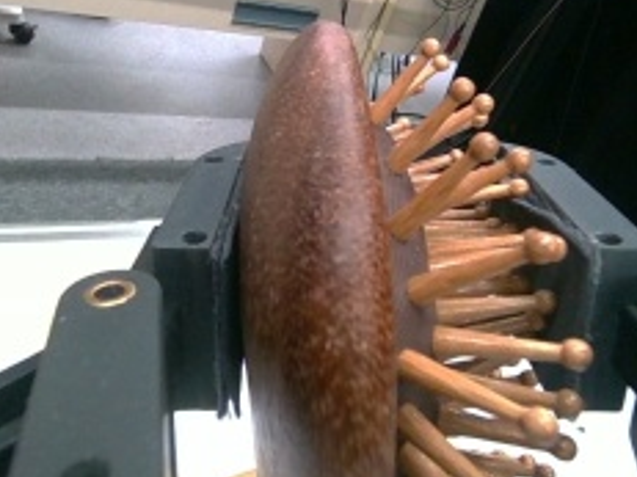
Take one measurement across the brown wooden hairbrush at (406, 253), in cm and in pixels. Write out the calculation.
Real span: about 4.5 cm
Edges: (243, 257), (563, 250)
Span in pixels = sqrt((563 - 243)^2 + (257 - 250)^2) = 320 px
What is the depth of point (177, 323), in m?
0.082
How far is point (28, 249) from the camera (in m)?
0.364
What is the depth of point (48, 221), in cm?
121.3
